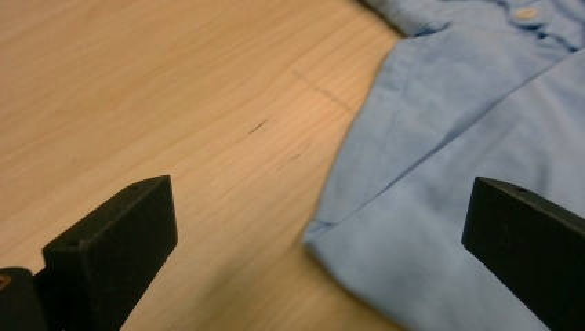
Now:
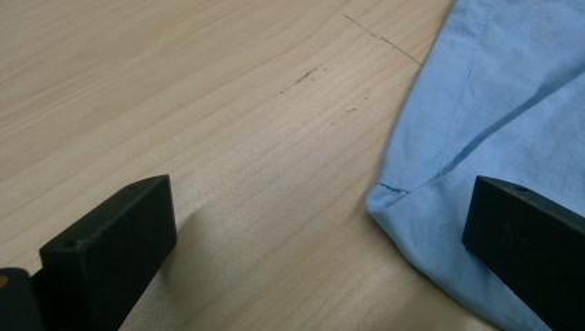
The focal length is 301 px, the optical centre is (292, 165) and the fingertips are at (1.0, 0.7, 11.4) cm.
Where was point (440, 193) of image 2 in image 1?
[362, 224]
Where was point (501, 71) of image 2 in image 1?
[418, 120]
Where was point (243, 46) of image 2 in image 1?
[205, 101]
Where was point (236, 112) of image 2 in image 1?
[197, 161]
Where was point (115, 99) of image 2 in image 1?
[91, 152]
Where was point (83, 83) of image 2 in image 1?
[62, 137]
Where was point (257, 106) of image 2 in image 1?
[215, 155]
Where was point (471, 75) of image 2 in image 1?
[393, 125]
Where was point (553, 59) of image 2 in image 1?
[460, 110]
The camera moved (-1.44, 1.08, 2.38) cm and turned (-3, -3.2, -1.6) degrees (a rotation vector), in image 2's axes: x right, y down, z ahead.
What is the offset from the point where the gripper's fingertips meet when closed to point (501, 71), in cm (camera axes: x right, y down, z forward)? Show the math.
Match in image 1: (418, 120)
Lens distortion: small
Without the rotation = (418, 120) rotated by (3, 3.2, 1.6) degrees = (441, 106)
Shift in x = 441 − 501 = -60 px
Pixels from centre = 441 − 292 = 149 px
Depth = (focal length × move right − pixels from centre × move ahead) / shift = (301 × (-1.44) − 149 × 2.38) / (-60) = (-433.44 − 354.62) / (-60) = -788.06 / (-60) = 13.1 cm
Right of the camera ≈ 9.2 cm
Down from the camera ≈ -4.2 cm
Offset = (right, down, depth) − fingertips = (9.2, -4.2, 13.1) − (1.0, 0.7, 11.4) = (8.2, -4.9, 1.7) cm
Between the fingers? no
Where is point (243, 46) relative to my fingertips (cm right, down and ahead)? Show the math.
Match in image 1: (205, 101)
Lens distortion: small
Without the rotation = (205, 101) rotated by (3, 3.2, 1.6) degrees = (224, 83)
Shift in y = 83 − 46 = 37 px
Pixels from centre = 83 − 165 = -82 px
Depth = (focal length × move down − pixels from centre × move ahead) / shift = (301 × 1.08 − (-82) × 2.38) / 37 = (325.08 − (-195.16)) / 37 = 520.24 / 37 = 14.1 cm
Right of the camera = (x − centre x) × depth / focal length = (243 − 292) × 14.1 / 301 = -2.3 cm
Down from the camera = (y − centre y) × depth / focal length = (46 − 165) × 14.1 / 301 = -5.6 cm
Offset = (right, down, depth) − fingertips = (-2.3, -5.6, 14.1) − (1.0, 0.7, 11.4) = (-3.3, -6.3, 2.7) cm
Between the fingers? no
